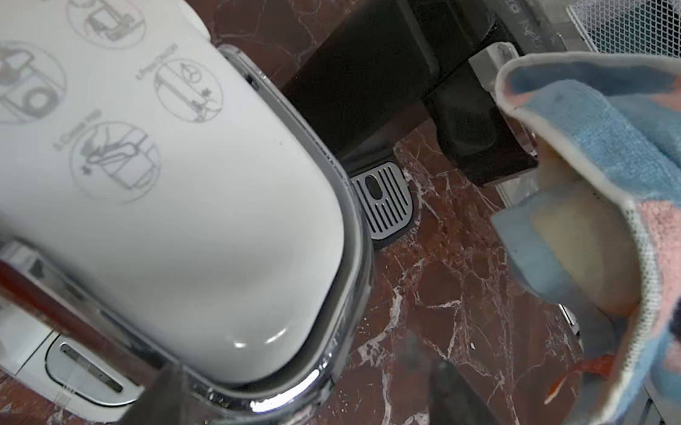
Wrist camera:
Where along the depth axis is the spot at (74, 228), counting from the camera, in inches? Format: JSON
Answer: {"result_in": 3.9}
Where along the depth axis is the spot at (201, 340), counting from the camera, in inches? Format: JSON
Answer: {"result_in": 4.5}
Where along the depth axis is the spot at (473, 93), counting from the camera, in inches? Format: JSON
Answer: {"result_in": 11.8}
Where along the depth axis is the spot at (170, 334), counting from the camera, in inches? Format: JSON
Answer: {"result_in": 4.3}
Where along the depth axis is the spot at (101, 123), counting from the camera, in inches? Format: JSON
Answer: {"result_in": 4.1}
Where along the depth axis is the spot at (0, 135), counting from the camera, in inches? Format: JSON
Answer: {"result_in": 3.6}
